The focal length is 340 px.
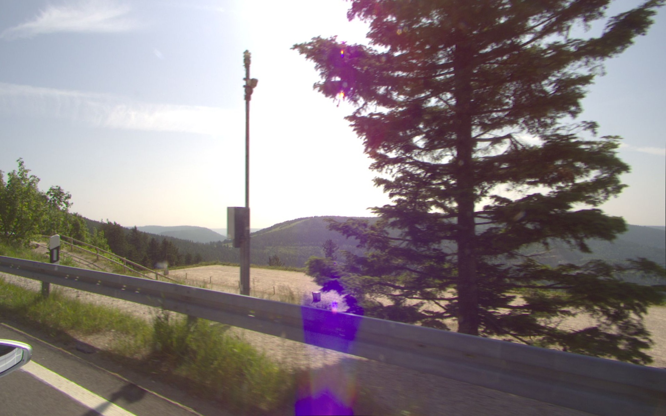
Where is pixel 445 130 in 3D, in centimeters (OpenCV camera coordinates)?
(207, -148, 627)

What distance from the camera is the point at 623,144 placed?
6464 mm

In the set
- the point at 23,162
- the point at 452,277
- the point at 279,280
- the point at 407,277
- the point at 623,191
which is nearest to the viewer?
the point at 623,191

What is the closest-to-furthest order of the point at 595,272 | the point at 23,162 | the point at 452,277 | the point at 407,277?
1. the point at 595,272
2. the point at 452,277
3. the point at 407,277
4. the point at 23,162

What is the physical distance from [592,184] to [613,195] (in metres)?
0.40

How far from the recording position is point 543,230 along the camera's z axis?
16.2 ft

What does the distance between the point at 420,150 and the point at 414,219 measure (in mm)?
2299

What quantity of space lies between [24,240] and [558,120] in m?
24.2

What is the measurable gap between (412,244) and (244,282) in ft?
169

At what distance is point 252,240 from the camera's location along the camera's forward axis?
6.99 metres

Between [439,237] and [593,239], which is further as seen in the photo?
[439,237]

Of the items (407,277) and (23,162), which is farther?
(23,162)

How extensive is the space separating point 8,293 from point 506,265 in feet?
32.7

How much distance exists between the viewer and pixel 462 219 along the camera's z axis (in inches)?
261

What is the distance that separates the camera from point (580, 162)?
16.3 ft

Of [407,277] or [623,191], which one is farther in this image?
[407,277]

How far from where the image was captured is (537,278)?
708 centimetres

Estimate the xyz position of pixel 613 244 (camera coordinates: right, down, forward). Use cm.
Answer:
(372, 38, 452)

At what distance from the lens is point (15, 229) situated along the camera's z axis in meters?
17.8

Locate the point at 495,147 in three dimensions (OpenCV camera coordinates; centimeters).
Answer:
(351, -138, 736)

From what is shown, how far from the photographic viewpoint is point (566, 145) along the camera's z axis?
4666 mm

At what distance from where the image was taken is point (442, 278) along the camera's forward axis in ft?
25.0

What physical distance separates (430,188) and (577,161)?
8.00ft
